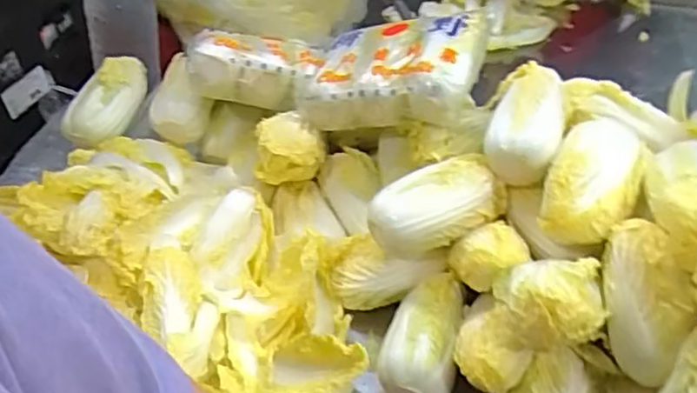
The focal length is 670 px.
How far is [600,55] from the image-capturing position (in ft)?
3.830

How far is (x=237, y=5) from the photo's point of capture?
970mm

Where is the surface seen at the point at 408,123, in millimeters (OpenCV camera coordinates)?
(62, -76, 701)

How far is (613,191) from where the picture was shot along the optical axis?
0.578m

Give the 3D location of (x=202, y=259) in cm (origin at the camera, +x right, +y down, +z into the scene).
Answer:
(-14.7, 6.4, 68.0)

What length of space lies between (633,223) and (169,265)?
42.0 centimetres

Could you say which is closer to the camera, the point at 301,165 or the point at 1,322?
the point at 1,322

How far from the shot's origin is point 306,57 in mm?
794

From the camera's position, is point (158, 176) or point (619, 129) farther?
point (158, 176)

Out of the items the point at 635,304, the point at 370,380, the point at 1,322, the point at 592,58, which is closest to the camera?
the point at 1,322

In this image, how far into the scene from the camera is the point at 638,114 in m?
0.682

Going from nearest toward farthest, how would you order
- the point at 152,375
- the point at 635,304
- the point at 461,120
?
1. the point at 152,375
2. the point at 635,304
3. the point at 461,120

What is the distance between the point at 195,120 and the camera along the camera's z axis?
0.818 m

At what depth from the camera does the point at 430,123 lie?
682 mm

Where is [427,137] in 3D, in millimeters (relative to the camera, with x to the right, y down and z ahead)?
(80, -60, 683)

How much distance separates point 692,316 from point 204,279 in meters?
0.444

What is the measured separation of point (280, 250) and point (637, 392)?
36.0 centimetres

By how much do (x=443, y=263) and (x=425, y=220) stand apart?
7.5 cm

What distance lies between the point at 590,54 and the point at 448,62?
59.1 centimetres

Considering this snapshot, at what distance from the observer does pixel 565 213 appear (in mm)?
581

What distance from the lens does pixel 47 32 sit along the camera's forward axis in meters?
0.852

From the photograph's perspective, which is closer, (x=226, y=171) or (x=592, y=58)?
(x=226, y=171)

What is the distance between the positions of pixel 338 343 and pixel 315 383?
0.041 metres
